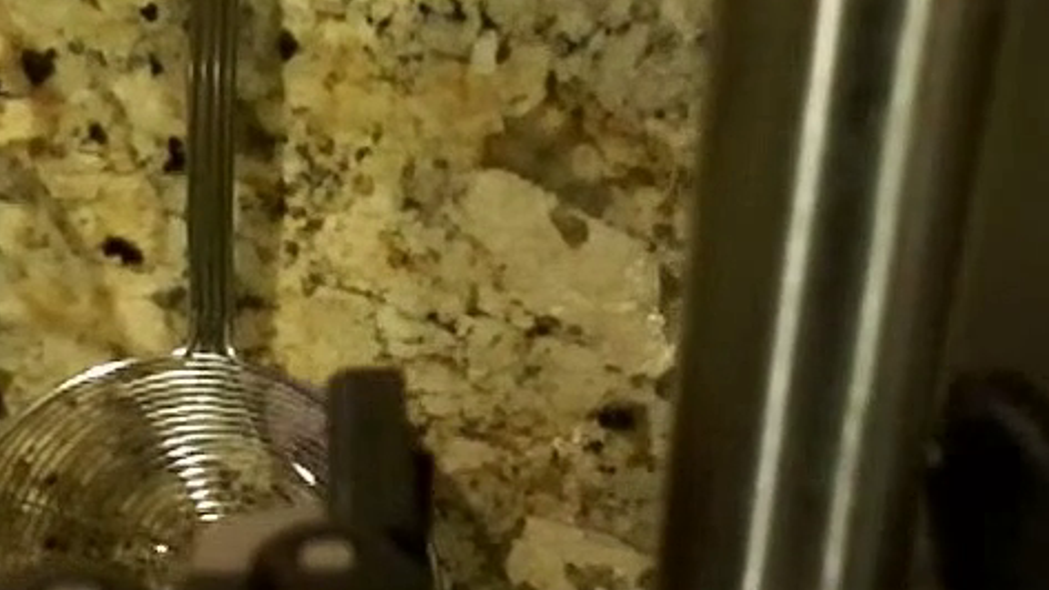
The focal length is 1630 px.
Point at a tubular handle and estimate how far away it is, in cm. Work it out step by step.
Position in the image: (881, 154)
Opposite edges: (703, 141), (970, 180)
Apparent span = √((970 − 703)² + (180 − 141)²) = 270 px
Physical span ≈ 1.9 cm
Depth = focal length × physical span / apparent span = 1630 × 1.9 / 270 = 11.5 cm
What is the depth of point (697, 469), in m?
0.128
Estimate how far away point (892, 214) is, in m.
0.115
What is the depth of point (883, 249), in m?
0.116
